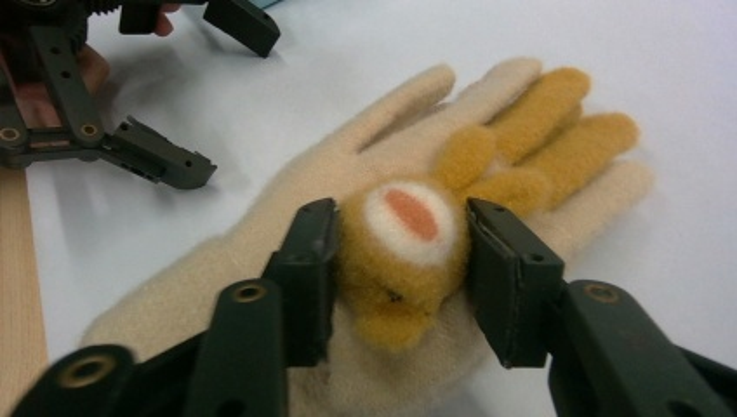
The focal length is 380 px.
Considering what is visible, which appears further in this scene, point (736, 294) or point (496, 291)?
point (736, 294)

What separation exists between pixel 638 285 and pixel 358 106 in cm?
14.4

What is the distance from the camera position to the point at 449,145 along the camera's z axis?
110 millimetres

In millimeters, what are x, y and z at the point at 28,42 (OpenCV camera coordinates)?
(-132, -64, 146)

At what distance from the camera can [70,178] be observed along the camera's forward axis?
0.640 feet

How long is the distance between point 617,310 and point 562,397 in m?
0.018

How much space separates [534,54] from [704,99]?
0.257 feet

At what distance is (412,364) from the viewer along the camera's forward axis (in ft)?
0.280

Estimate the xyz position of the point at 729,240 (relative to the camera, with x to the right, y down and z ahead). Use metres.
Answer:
(0.132, 0.012, 0.138)

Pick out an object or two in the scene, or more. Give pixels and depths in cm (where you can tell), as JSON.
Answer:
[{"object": "crumpled orange-tan fleece glove", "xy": [418, 252], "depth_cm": 8.3}, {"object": "cream glove", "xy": [261, 252]}, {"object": "orange glove", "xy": [485, 174], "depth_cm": 10.9}]

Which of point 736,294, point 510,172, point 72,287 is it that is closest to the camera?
point 510,172

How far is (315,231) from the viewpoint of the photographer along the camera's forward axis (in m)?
0.079

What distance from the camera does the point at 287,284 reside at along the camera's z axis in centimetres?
6.8

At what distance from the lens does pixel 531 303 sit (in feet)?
0.225

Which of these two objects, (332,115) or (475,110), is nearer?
(475,110)

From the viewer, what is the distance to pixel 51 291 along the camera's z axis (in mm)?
163

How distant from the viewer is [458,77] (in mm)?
199

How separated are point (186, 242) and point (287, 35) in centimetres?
14.4
